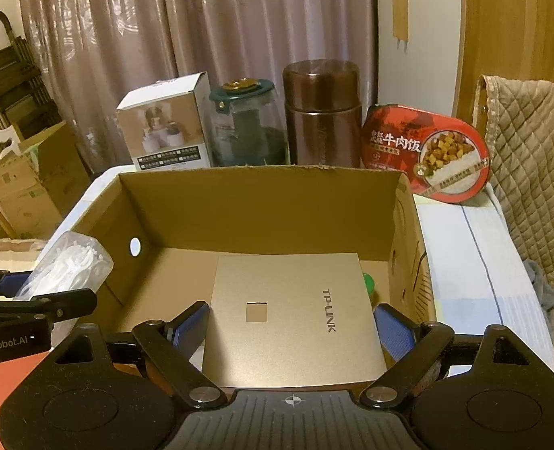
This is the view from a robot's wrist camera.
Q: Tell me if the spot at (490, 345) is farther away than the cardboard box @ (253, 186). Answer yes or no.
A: no
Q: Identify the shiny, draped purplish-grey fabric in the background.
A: It is a curtain.
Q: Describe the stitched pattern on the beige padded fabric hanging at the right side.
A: The beige fabric has a quilted diamond pattern.
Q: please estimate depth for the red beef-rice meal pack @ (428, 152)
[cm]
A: approximately 39.7 cm
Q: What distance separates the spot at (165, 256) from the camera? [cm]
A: approximately 40.0 cm
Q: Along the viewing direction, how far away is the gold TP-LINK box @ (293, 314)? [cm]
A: approximately 12.1 cm
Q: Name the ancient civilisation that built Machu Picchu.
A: The Inca
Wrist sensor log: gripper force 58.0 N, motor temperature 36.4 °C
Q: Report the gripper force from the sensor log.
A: 58.0 N
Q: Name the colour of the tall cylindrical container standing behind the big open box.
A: The tall cylindrical container is dark brown.
